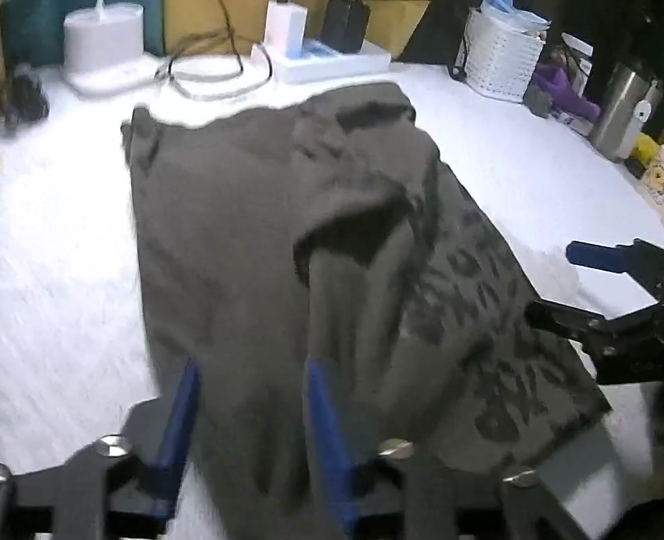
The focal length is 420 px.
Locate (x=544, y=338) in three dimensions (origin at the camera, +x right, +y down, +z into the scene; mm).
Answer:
(149, 46, 256)

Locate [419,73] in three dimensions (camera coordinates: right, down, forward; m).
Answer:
(0.138, -0.283, 0.550)

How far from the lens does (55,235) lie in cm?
21.7

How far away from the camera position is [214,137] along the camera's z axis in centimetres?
29.7

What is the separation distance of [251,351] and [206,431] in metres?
0.043

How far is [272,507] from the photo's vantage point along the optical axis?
0.504 feet

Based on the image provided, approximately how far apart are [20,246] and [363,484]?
0.804 ft

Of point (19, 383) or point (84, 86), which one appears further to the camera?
point (84, 86)

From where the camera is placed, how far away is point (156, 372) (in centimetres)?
18.4

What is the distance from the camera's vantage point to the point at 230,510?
148 millimetres

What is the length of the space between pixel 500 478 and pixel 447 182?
0.279 metres

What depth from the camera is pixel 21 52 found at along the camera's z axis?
313mm

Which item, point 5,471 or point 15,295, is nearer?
point 5,471

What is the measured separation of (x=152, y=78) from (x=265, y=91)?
120mm

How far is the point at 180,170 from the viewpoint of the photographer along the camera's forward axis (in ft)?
0.850

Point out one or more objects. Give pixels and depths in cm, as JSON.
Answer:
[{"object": "olive-brown T-shirt", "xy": [292, 237], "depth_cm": 22.7}]

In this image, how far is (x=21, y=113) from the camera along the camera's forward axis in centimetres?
27.0

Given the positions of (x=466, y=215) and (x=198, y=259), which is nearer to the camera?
(x=198, y=259)
